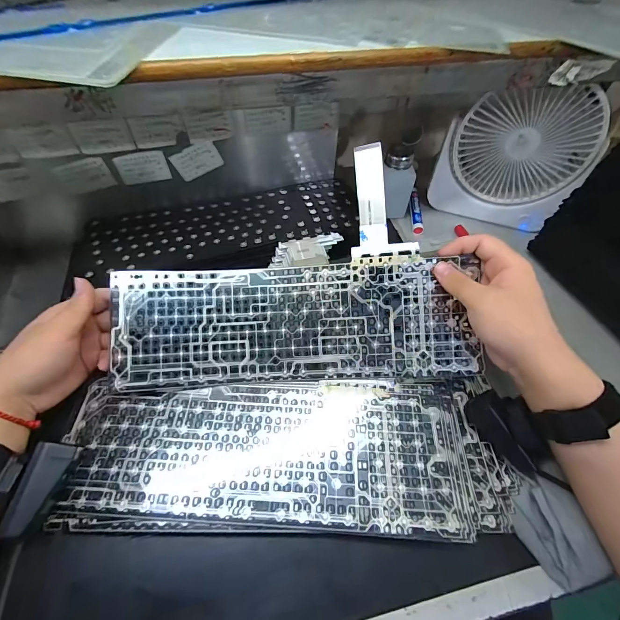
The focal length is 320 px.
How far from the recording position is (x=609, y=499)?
0.817 feet

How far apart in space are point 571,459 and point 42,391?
461 mm

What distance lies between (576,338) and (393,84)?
473mm

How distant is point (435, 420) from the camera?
0.313m

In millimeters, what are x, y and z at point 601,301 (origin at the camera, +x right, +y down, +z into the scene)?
(354, -10, 390)

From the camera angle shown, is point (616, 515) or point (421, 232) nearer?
point (616, 515)

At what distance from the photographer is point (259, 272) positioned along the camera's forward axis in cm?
34.0

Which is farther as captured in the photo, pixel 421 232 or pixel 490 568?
pixel 421 232

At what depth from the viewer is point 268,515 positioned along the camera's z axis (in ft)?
0.884

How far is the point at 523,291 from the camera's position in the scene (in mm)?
261

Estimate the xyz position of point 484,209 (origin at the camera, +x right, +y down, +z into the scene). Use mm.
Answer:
(268, -154, 492)

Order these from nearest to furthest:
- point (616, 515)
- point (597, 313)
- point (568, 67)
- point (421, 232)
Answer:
point (616, 515) → point (568, 67) → point (597, 313) → point (421, 232)

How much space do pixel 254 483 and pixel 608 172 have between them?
1.603ft

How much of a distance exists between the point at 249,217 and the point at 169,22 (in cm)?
21.5

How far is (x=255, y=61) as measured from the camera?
23.5 centimetres

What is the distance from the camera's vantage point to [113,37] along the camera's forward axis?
24.6 centimetres

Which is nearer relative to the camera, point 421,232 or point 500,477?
point 500,477

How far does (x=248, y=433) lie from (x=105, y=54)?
12.59 inches

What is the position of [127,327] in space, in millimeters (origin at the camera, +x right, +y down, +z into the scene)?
(-182, 18, 321)

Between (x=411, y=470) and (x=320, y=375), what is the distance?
120 mm

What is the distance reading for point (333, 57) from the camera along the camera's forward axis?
245 millimetres

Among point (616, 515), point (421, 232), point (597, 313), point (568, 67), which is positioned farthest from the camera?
point (421, 232)

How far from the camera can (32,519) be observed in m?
0.255
